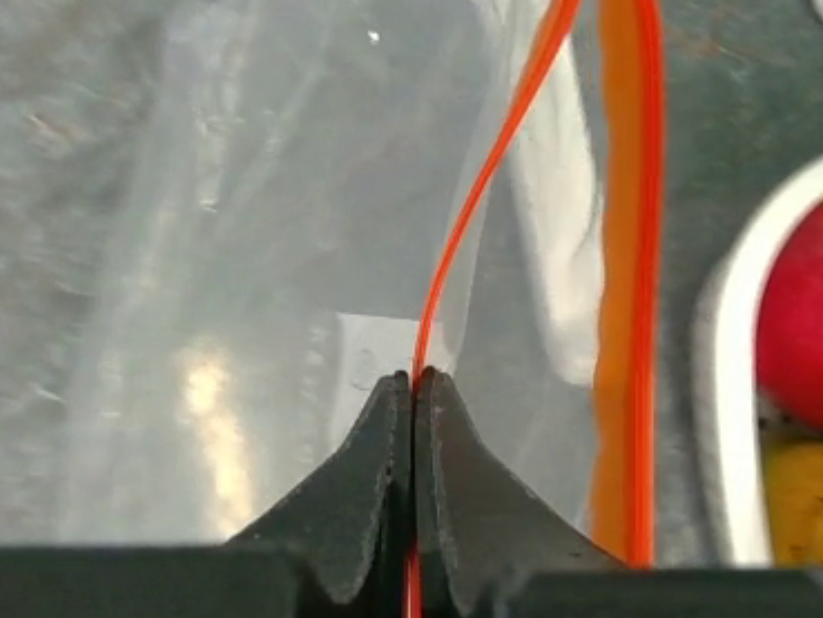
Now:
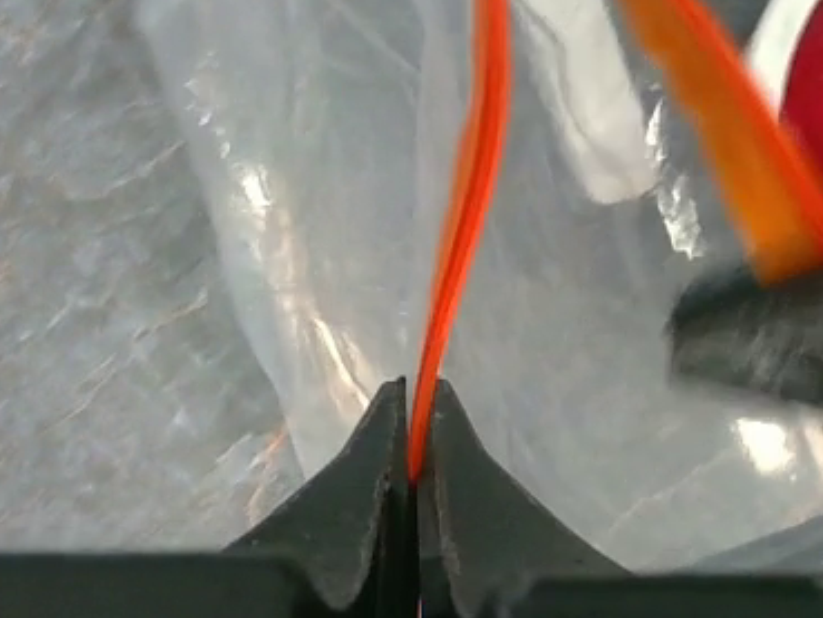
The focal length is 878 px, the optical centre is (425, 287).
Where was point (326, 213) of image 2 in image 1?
[308, 350]
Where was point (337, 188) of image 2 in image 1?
[324, 328]
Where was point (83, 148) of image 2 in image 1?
[88, 245]
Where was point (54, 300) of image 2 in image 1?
[18, 387]
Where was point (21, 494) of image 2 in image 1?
out of view
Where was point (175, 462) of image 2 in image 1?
hidden
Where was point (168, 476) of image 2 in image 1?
hidden
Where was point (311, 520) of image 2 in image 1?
on the gripper
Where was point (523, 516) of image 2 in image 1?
on the gripper
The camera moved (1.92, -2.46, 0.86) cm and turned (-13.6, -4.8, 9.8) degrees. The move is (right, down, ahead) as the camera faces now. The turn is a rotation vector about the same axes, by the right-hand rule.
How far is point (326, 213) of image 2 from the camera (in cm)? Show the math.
In image 1: (308, 350)
Lens distortion: small
With the camera's turn undone = (308, 350) rotated by (13.6, 4.8, -9.8) degrees = (376, 154)
Shift in y = 154 − 213 = -59 px
Pixels from centre = 154 − 287 = -133 px
Depth = (focal length × move down − pixels from centre × move ahead) / shift = (878 × (-2.46) − (-133) × 0.86) / (-59) = (-2159.88 − (-114.38)) / (-59) = -2045.5 / (-59) = 34.7 cm
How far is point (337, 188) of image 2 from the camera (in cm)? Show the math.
In image 1: (324, 328)
Lens distortion: small
With the camera's turn undone = (324, 328) rotated by (13.6, 4.8, -9.8) degrees = (388, 129)
Shift in y = 129 − 188 = -59 px
Pixels from centre = 129 − 287 = -158 px
Depth = (focal length × move down − pixels from centre × move ahead) / shift = (878 × (-2.46) − (-158) × 0.86) / (-59) = (-2159.88 − (-135.88)) / (-59) = -2024 / (-59) = 34.3 cm
